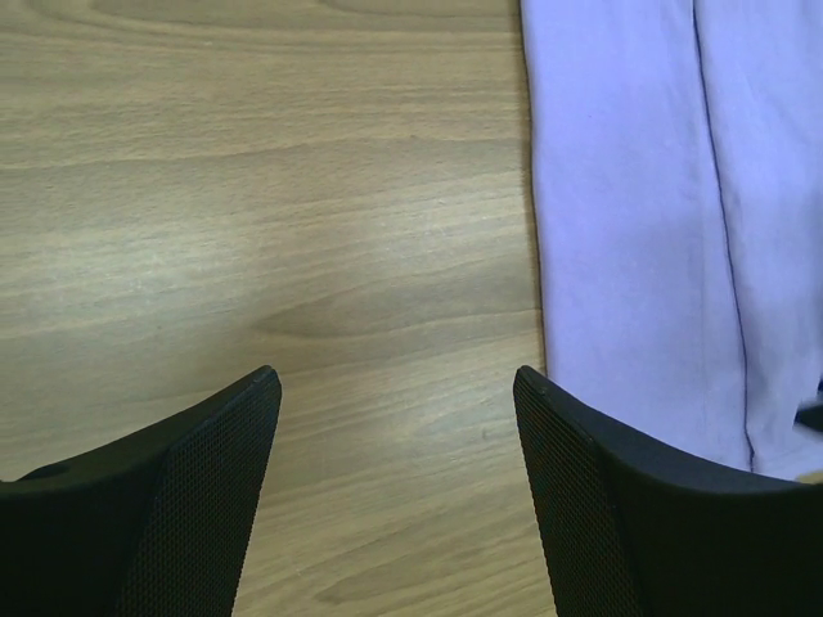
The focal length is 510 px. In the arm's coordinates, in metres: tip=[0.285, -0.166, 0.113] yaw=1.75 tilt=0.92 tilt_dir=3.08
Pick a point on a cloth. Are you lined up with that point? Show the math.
Cloth: pixel (678, 108)
Where the gripper would land, going straight down: (339, 355)
Error right in the picture ≈ 0.200 m
Error up in the picture ≈ 0.143 m
Picture right, in the arm's axes = (cos(yaw), sin(yaw)) = (cos(1.75), sin(1.75)) = (-0.178, 0.984)
Picture up, in the arm's axes = (-sin(yaw), cos(yaw)) = (-0.984, -0.178)
Move = error right * picture right + error up * picture up = 0.200 * (-0.178, 0.984) + 0.143 * (-0.984, -0.178) = (-0.176, 0.171) m
Goal = tip + move = (0.285, -0.166) + (-0.176, 0.171) = (0.109, 0.005) m
Length of the move = sqrt((-0.176)^2 + 0.171^2) = 0.245 m
Lined up (within 0.02 m)? 0.245 >= 0.02, so no
